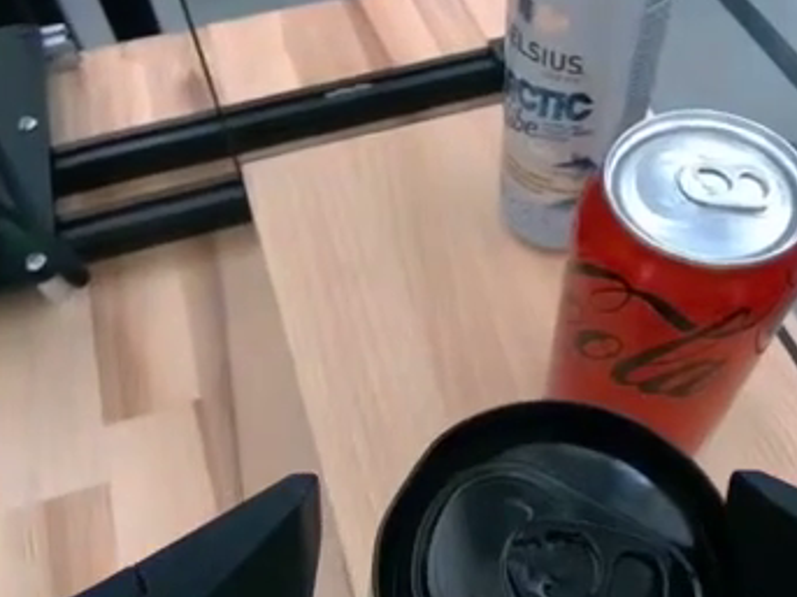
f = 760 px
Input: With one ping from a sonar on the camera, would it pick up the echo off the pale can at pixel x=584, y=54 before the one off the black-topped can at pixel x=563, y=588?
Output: no
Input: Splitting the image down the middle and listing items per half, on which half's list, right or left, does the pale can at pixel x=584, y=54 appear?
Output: right
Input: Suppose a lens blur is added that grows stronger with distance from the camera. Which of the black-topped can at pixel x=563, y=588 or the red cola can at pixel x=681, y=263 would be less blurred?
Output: the black-topped can
